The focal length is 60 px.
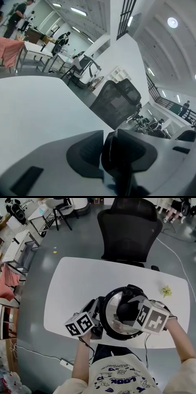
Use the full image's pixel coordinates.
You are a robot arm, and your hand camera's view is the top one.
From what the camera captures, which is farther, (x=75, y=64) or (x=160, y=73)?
(x=160, y=73)

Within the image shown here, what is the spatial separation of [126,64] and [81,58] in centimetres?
233.2

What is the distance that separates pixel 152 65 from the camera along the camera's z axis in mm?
5059

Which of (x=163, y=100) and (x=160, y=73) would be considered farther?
(x=160, y=73)

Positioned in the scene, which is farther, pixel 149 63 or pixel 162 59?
pixel 149 63

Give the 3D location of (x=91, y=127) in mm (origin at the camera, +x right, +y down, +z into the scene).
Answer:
(-41, 167, 352)

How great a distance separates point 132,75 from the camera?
3.09 m

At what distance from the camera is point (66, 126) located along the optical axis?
0.26 m

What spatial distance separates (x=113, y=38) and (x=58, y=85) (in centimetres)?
362.1

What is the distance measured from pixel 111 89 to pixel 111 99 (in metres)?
0.12

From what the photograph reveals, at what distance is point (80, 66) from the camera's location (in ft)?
6.96

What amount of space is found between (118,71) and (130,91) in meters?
2.88

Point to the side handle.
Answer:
(121,177)

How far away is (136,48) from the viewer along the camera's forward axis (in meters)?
2.68

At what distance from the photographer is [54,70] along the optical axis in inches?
83.72

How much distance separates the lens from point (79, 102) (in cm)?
44.8

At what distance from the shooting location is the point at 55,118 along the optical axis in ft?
0.83

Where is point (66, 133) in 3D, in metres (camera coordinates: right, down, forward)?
(-0.130, 0.142, 0.237)
